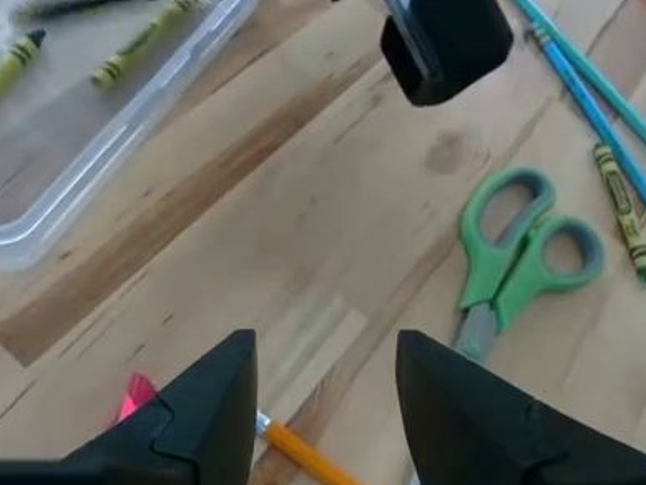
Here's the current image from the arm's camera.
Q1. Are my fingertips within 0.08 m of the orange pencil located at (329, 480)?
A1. no

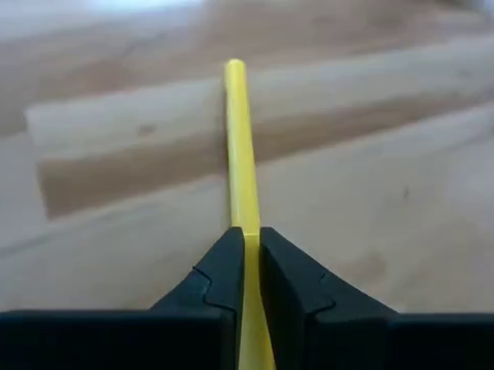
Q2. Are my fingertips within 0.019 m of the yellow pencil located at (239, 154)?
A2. no

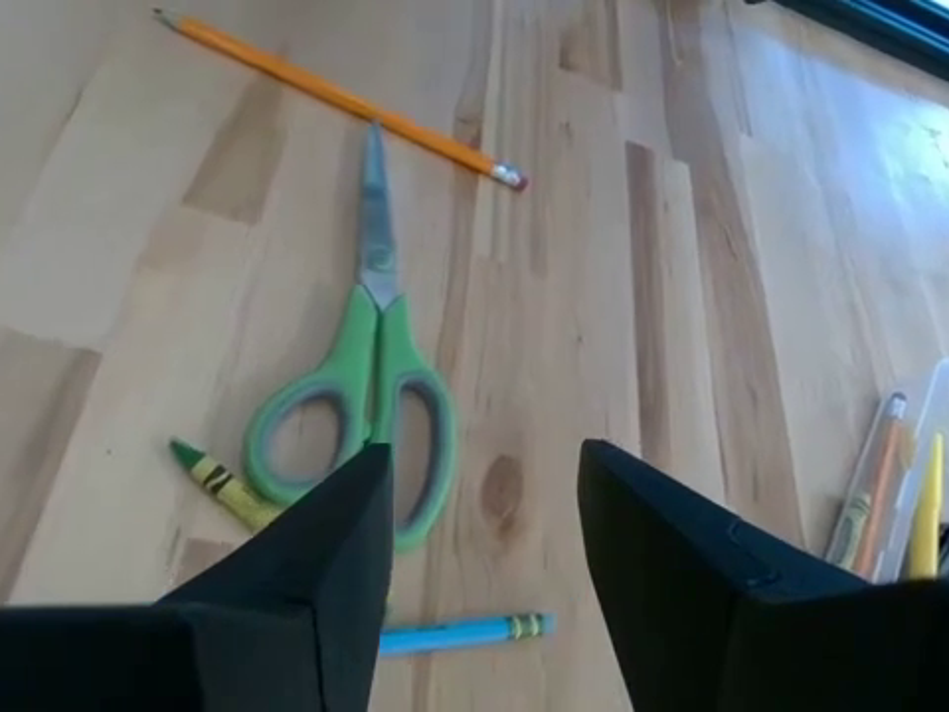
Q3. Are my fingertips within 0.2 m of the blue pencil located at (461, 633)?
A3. yes

